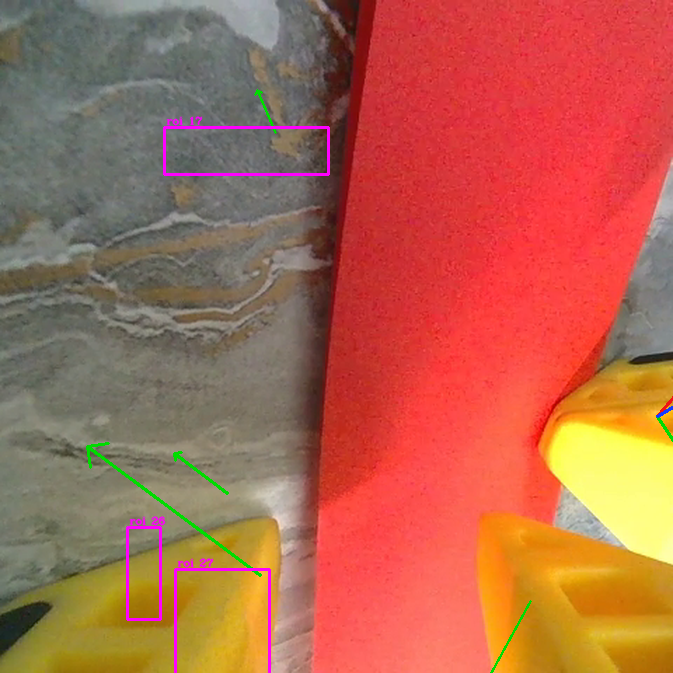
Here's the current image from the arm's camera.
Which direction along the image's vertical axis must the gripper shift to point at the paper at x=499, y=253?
Up
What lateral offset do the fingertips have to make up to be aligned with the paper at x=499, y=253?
Right 0.9in
